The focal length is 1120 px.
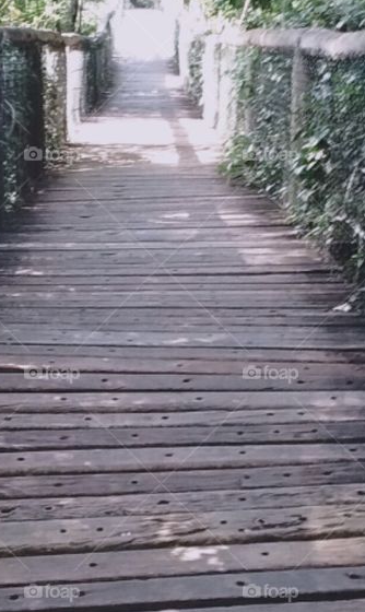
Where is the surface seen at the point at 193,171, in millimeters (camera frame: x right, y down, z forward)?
(96, -1151, 9560)

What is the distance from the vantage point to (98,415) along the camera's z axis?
11.6ft

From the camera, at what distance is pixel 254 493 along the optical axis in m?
3.06

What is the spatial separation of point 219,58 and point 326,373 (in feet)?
30.0

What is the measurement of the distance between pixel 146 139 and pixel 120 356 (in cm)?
878

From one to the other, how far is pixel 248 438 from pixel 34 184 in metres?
5.12

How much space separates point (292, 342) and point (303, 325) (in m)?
0.26

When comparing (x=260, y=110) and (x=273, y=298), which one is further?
(x=260, y=110)

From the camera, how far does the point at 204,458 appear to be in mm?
3255

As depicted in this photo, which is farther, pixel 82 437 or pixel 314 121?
pixel 314 121

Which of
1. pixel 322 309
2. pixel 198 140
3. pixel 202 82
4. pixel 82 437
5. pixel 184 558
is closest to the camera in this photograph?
pixel 184 558

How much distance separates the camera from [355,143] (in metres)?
4.91

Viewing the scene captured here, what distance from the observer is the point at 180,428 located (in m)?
3.43

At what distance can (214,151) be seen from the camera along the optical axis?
36.7ft

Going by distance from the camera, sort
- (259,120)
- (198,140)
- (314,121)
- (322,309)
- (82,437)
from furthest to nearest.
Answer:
(198,140)
(259,120)
(314,121)
(322,309)
(82,437)

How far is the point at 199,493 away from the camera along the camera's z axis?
3061 mm

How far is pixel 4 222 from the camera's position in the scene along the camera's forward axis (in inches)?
257

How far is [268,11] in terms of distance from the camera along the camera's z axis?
1034 cm

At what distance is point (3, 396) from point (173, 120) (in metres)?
11.5

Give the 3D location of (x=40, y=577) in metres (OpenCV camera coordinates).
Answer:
(-0.34, 0.65, 2.68)

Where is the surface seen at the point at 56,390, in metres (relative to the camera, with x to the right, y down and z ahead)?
(-0.42, 0.28, 3.71)

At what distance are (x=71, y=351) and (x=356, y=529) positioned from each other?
149 centimetres
